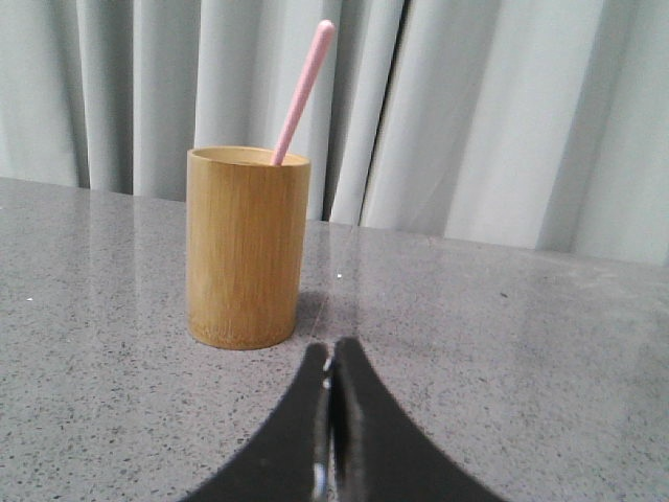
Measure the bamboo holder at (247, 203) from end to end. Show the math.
Physical size ≈ 14.7 cm
Edges: (248, 147), (248, 348)
Size in pixels = 348 − 147 = 201 px
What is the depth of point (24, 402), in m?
0.278
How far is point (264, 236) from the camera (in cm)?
32.9
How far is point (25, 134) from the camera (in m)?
0.722
